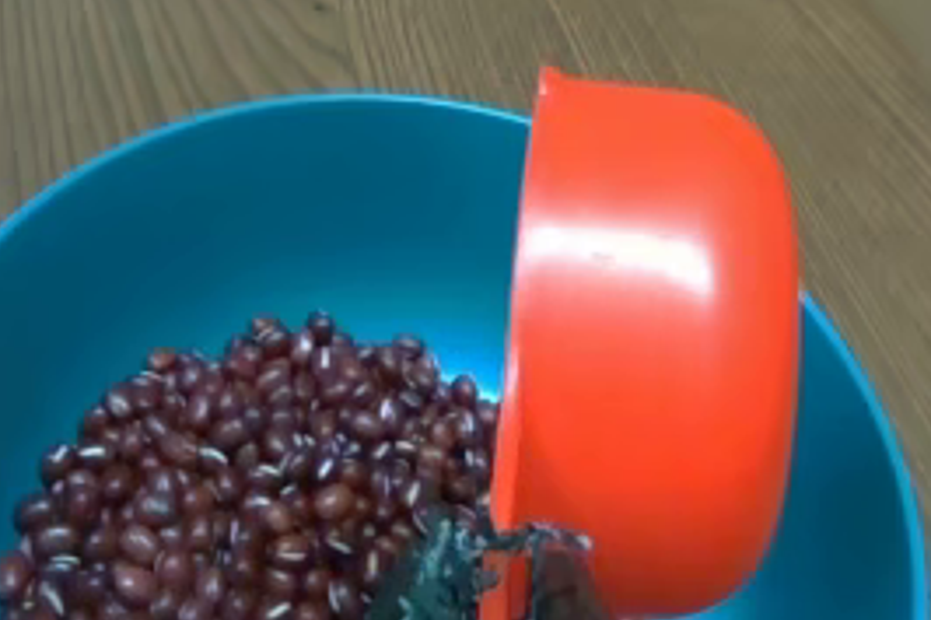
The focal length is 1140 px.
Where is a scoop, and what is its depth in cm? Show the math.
Location: (656, 352)
Opposite edges: (509, 335), (795, 363)
Apparent size = sqrt((795 - 509)^2 + (363 - 335)^2) = 287 px
True size: about 3.2 cm
Distance = focal length * true size / apparent size = 1140 * 3.2 / 287 = 12.7 cm
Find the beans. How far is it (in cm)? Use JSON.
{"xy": [236, 527], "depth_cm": 21.3}
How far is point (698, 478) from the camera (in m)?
0.121
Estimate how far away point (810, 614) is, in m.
0.203
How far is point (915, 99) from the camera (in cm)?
48.2
